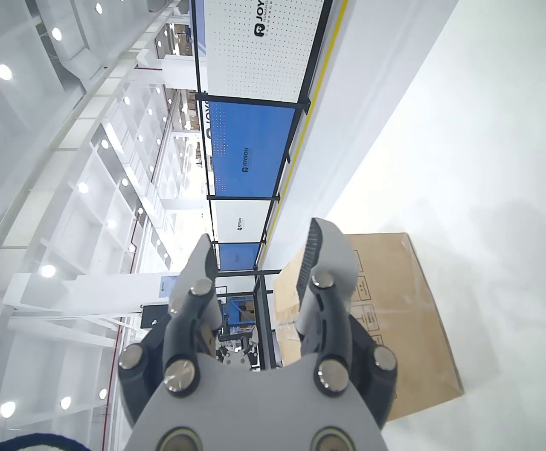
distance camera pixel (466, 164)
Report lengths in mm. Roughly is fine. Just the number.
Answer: 244
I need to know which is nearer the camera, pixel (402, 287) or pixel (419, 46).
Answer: pixel (402, 287)
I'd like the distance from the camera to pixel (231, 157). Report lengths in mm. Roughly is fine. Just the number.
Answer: 2290
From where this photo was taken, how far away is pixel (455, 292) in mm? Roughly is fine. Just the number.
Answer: 265
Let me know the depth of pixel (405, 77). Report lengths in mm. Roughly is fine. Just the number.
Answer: 1048
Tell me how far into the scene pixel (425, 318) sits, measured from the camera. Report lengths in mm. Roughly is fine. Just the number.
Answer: 271
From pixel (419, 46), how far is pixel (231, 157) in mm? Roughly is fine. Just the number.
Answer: 1806
